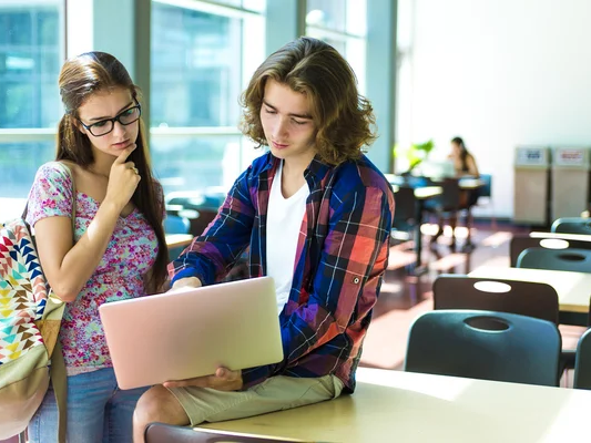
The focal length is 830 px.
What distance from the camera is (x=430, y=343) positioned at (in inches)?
96.8

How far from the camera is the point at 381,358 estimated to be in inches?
193

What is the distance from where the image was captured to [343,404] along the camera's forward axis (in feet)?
5.71

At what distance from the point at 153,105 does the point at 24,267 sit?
17.2 feet

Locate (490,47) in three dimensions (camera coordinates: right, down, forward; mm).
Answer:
(2887, -2583, 12217)

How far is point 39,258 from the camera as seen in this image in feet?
5.77

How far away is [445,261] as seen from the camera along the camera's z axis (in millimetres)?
8604

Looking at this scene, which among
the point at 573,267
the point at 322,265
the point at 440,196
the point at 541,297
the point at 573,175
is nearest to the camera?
the point at 322,265

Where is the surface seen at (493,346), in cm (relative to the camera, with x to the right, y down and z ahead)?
(58, 36, 239)

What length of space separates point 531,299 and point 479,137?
9.82m

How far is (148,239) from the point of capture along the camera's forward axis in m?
1.90

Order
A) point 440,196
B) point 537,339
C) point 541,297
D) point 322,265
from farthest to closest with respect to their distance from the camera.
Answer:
1. point 440,196
2. point 541,297
3. point 537,339
4. point 322,265

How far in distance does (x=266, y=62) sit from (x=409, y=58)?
37.6ft

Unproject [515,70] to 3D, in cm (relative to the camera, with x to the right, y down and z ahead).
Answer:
(322, -222, 1211)

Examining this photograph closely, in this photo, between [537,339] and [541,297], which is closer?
[537,339]

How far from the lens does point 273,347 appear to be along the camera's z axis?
153 cm

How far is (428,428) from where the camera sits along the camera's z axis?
1597 millimetres

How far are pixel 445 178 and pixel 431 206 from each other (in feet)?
1.16

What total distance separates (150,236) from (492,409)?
849 millimetres

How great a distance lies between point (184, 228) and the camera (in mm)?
4654

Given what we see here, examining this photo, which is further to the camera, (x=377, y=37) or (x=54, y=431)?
(x=377, y=37)

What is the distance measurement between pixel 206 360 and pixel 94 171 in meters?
0.59

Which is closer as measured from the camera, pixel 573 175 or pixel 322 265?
pixel 322 265
